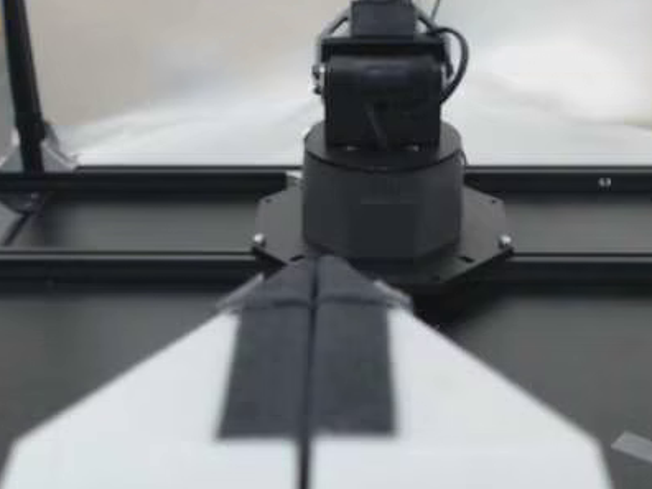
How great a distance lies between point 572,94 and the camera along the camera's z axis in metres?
1.140

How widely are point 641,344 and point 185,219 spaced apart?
0.418 meters

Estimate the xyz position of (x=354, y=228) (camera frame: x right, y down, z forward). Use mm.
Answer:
(21, -12, 755)

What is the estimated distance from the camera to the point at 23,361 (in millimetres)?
731

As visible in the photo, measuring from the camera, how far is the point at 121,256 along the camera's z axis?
838 mm

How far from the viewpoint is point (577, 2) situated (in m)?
1.091

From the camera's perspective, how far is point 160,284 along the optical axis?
33.00 inches

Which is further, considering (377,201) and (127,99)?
(127,99)

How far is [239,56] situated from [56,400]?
47.3cm

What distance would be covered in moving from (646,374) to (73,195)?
0.561m

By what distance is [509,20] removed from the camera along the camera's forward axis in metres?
1.105

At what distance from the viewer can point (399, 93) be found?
71.2 centimetres

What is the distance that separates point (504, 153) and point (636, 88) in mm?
163

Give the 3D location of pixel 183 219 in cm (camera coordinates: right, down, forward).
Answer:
(-12.9, -2.2, 95.2)

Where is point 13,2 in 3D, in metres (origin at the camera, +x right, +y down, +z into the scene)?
(-0.279, -0.217, 0.944)

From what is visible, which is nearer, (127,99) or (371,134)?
(371,134)

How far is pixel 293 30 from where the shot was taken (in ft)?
3.406

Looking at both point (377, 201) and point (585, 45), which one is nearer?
point (377, 201)

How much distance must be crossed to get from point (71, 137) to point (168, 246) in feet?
0.805

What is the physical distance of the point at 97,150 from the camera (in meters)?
1.079

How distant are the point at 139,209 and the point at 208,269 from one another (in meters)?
0.166
